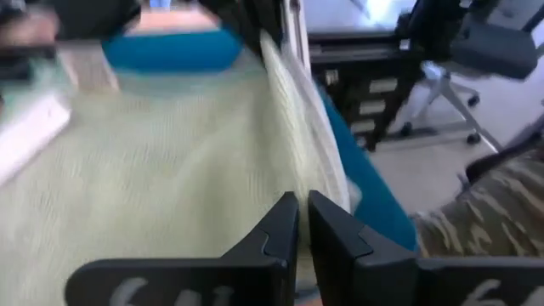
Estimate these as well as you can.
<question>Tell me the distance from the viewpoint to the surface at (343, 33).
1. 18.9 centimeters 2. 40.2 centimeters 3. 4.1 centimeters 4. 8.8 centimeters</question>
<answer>2. 40.2 centimeters</answer>
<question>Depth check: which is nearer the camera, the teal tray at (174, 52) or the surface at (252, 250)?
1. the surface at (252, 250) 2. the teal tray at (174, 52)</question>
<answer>1. the surface at (252, 250)</answer>
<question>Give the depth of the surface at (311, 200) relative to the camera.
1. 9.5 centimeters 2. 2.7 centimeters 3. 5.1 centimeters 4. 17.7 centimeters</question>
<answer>1. 9.5 centimeters</answer>
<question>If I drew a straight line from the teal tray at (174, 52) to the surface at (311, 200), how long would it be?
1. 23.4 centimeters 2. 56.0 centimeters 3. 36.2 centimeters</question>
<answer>1. 23.4 centimeters</answer>
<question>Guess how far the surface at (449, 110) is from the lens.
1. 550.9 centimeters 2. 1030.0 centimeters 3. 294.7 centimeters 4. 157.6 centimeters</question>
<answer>4. 157.6 centimeters</answer>
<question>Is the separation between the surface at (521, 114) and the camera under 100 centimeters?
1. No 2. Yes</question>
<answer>1. No</answer>
